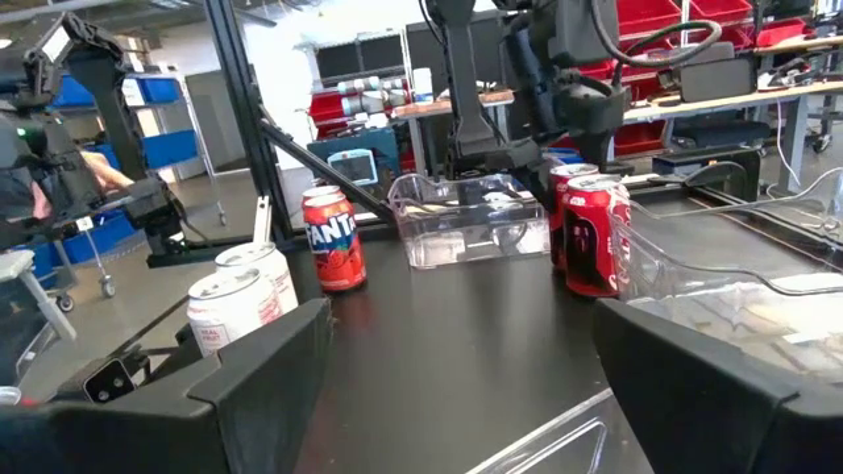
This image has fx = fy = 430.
> The soda can at [258, 256] is the destination. Which way should the red Coca-Cola can at [596, 196] be pushed: left or right?
A) left
B) right
A
> Is advancing the gripper 20cm too little to take its fingertips up to the red Coca-Cola can at [596, 196]?
A) Yes
B) No
A
